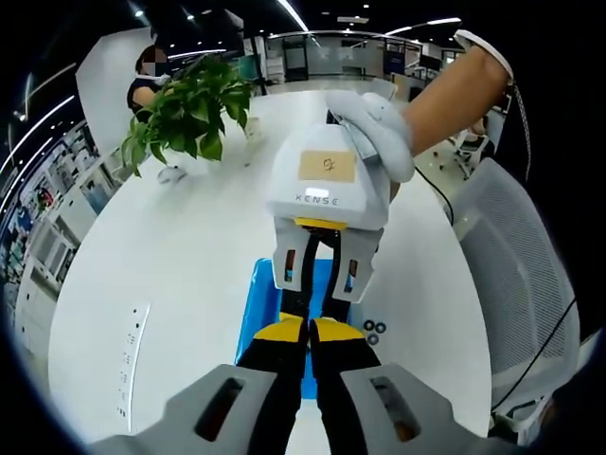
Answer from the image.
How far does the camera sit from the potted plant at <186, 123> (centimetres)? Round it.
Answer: Around 35 cm.
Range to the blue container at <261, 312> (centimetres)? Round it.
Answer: Roughly 24 cm from the viewpoint.
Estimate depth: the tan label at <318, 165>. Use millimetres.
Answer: About 88 mm.
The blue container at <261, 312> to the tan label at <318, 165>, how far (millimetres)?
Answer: approx 220 mm
